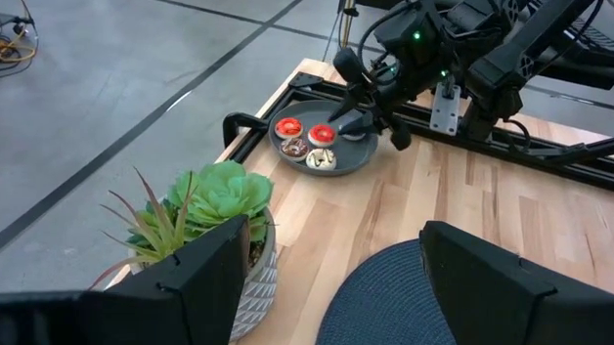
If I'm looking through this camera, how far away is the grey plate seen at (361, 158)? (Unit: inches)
It's roughly 21.6in from the lens.
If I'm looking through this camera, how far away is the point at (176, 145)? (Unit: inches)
It's roughly 71.4in from the lens.
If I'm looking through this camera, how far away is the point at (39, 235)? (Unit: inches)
It's roughly 53.9in from the lens.
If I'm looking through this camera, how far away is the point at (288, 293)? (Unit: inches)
It's roughly 15.2in from the lens.
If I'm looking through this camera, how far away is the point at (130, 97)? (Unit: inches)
It's roughly 82.9in from the lens.
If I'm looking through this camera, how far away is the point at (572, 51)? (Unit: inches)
It's roughly 29.1in from the lens.
